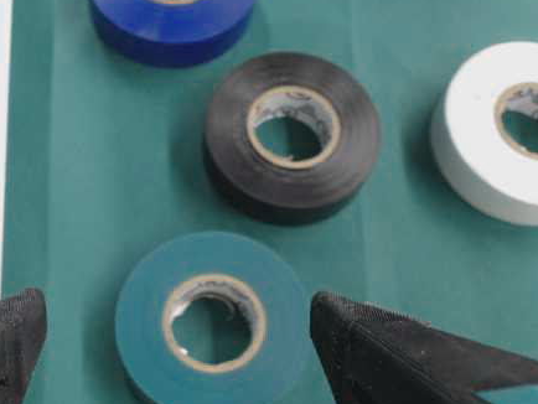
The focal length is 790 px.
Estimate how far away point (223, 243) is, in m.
0.295
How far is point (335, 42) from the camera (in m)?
0.347
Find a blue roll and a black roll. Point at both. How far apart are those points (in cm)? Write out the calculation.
Blue roll: at (161, 32), depth: about 32.5 cm
Black roll: at (277, 188), depth: about 30.3 cm
Gap across the image: about 8.0 cm
Depth gap = 32.5 - 30.3 = 2.2 cm
Straight-line distance = sqrt(gap across the image^2 + depth gap^2) = sqrt(8.0^2 + 2.2^2) = 8.3 cm
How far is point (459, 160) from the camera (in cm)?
31.2
